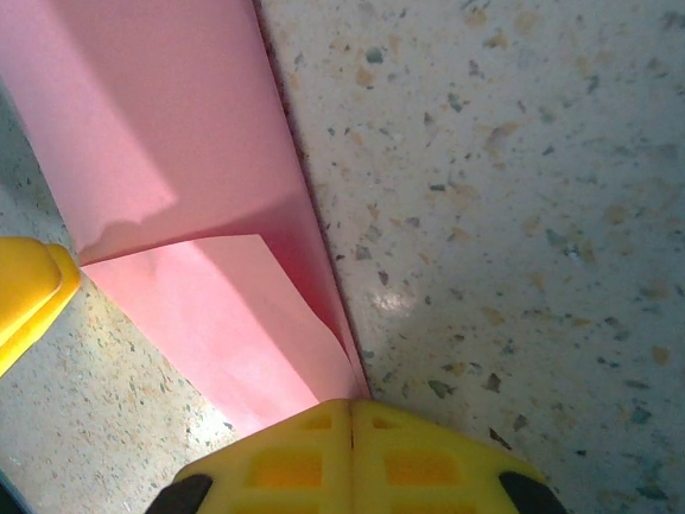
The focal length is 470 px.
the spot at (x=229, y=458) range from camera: 7 cm
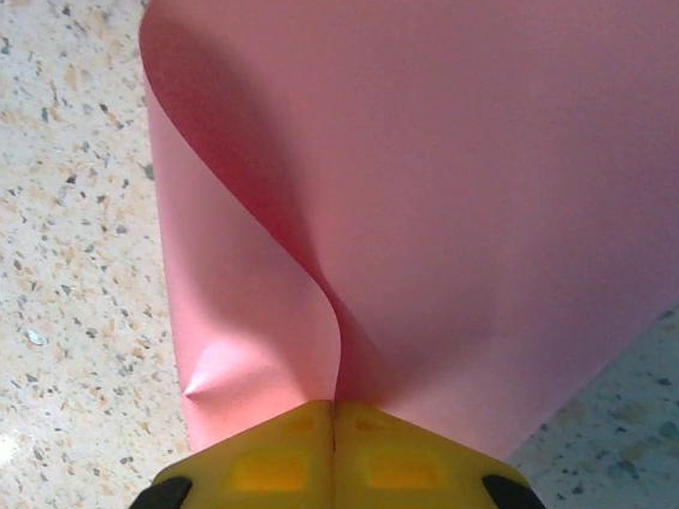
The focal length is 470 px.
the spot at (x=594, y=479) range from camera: 8 cm
